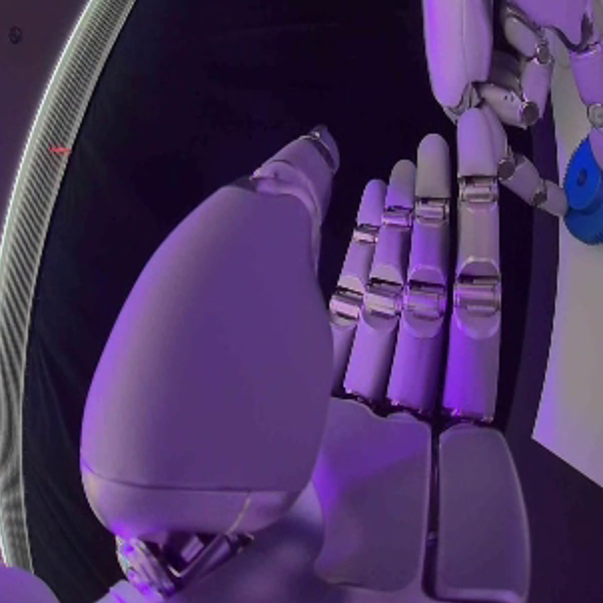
Give me the range from the camera to the spot at (156, 32). Report lengths in centimetres. No need to be exact. Answer: 77 cm.
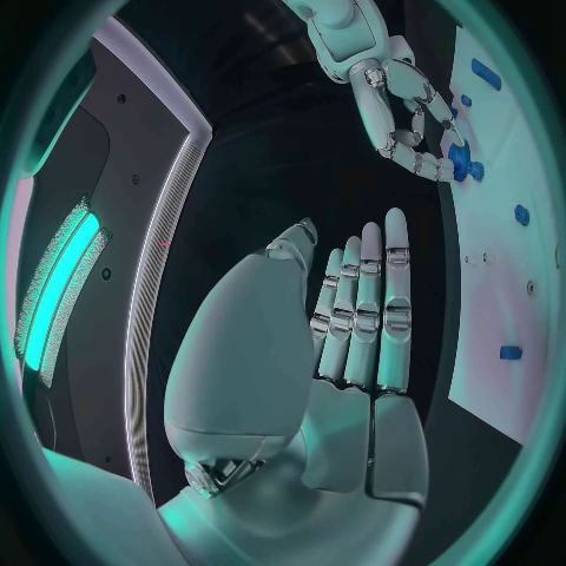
Give me the range from the camera to the spot at (204, 282). Report lengths in centimetres. No need to be exact. Answer: 83 cm.
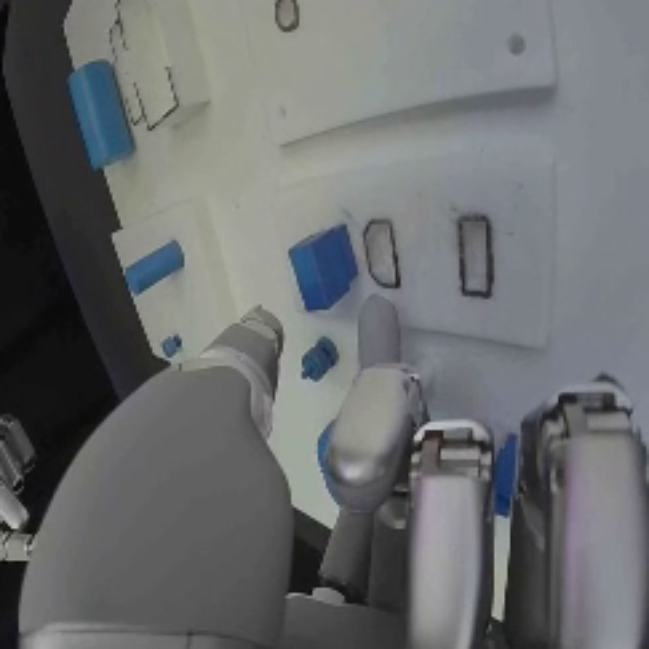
Give me the range from the camera to the spot at (308, 423). Report lengths in centimetres. No need to be exact. Answer: 24 cm.
